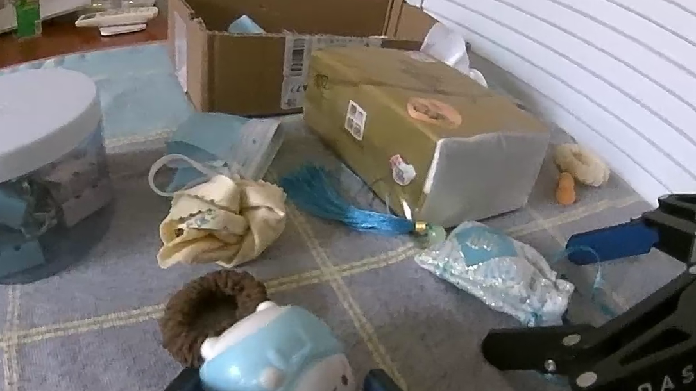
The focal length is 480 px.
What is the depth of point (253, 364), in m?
0.13
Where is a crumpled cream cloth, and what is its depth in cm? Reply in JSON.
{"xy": [221, 220], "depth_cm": 20.3}
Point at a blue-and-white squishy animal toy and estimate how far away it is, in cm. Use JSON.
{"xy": [282, 386], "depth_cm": 12.6}
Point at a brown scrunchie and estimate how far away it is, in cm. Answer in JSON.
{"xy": [215, 316], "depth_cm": 18.9}
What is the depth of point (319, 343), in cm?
13.5
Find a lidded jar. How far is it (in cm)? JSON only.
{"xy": [13, 175], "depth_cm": 16.7}
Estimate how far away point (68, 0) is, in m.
0.71
